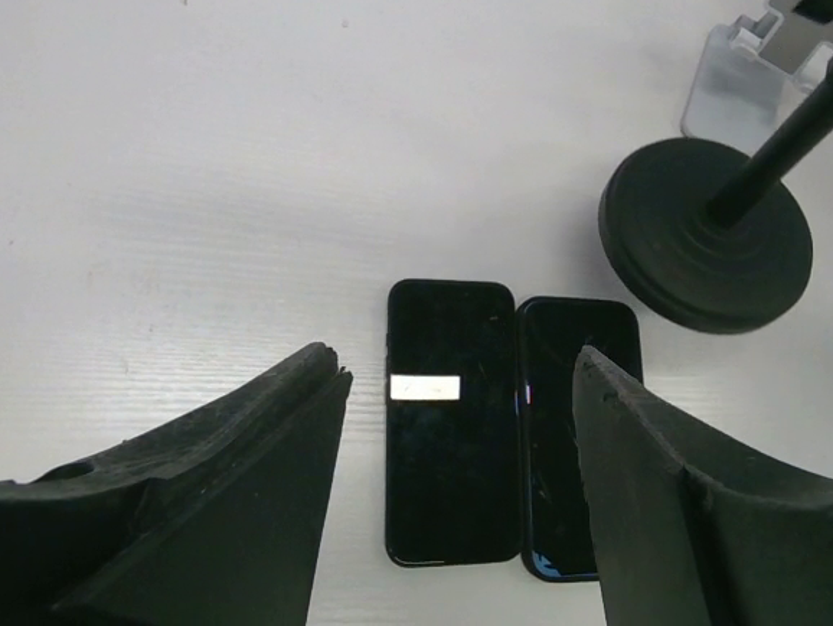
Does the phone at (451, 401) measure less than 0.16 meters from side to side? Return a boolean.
True
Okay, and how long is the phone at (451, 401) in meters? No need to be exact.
Roughly 0.14 meters.
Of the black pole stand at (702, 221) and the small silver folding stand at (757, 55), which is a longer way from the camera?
The small silver folding stand is the farther one.
